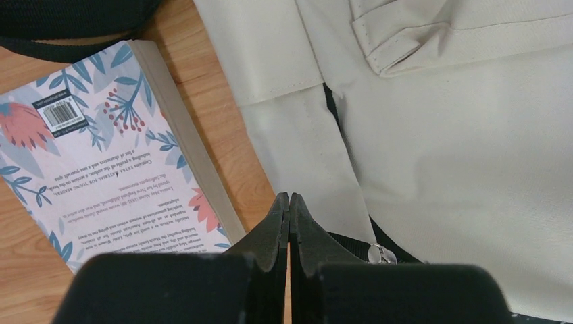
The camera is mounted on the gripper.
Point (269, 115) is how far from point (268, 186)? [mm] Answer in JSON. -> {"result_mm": 57}
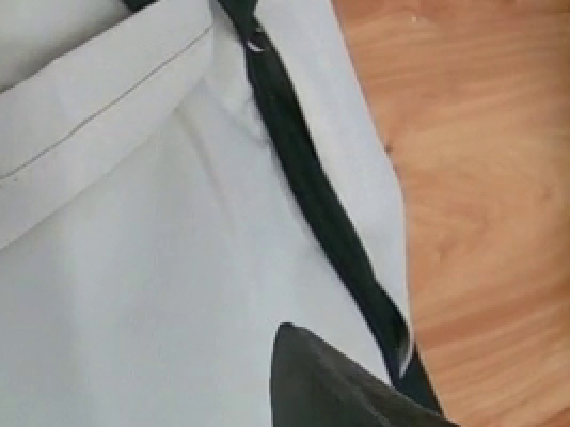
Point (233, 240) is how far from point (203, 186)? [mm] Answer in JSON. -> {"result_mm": 22}
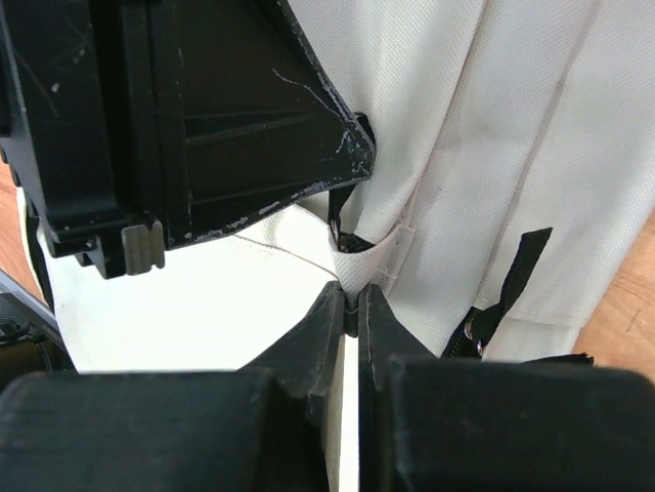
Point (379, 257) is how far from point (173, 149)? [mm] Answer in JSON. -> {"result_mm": 79}
